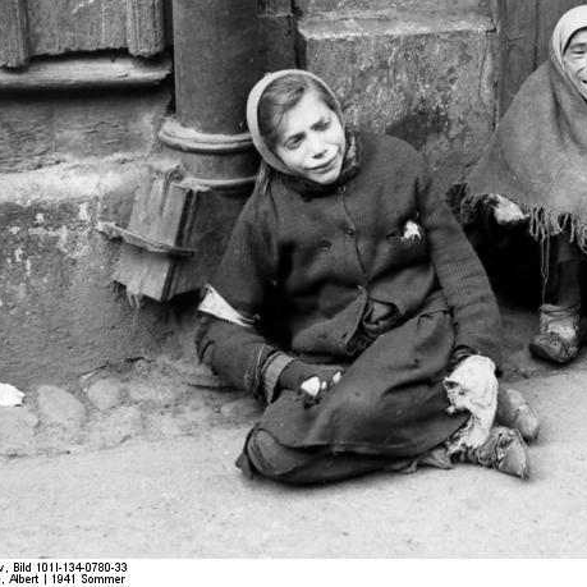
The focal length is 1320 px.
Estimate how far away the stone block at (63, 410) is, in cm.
379.9
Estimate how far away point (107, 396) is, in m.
3.887
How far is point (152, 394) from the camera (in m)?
3.912
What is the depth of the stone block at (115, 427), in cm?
373.1
